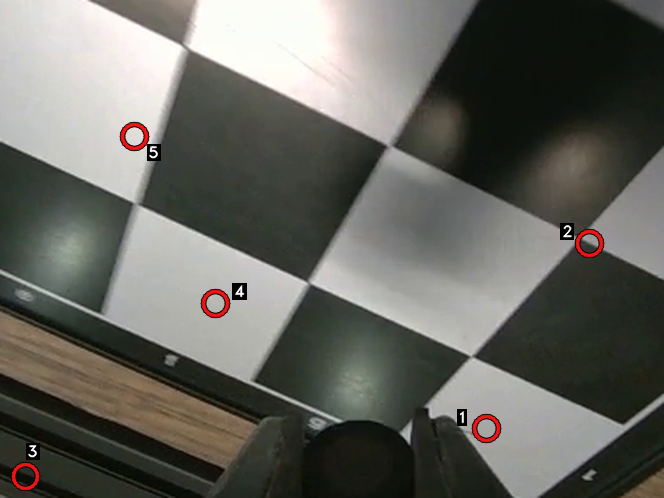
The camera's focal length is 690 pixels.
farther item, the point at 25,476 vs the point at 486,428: point at 25,476
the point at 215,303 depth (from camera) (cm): 12.6
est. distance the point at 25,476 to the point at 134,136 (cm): 15.9
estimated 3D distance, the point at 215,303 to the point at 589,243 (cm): 6.5
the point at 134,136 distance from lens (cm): 10.6
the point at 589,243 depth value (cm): 10.2
